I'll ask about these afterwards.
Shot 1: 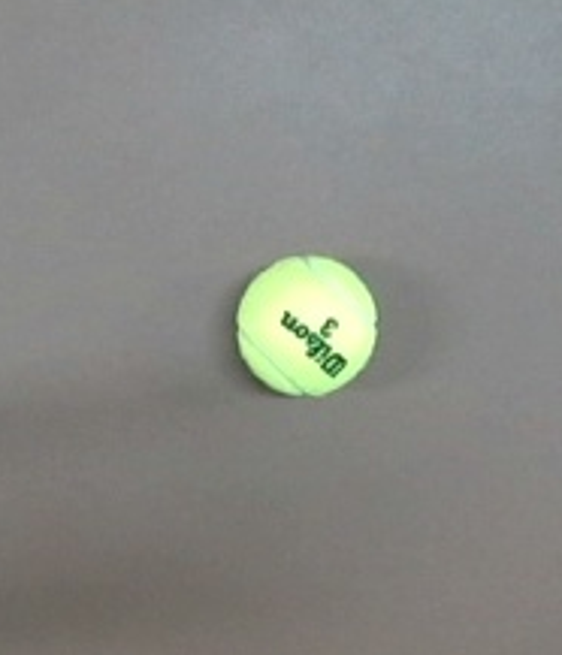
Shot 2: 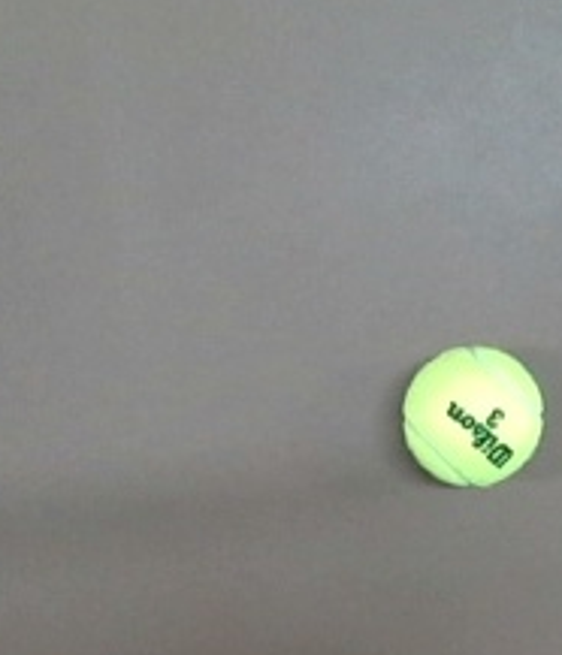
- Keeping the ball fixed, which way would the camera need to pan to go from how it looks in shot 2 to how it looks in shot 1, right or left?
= right
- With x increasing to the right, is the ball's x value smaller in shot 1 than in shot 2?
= yes
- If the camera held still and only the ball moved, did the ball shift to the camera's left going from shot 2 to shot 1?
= yes
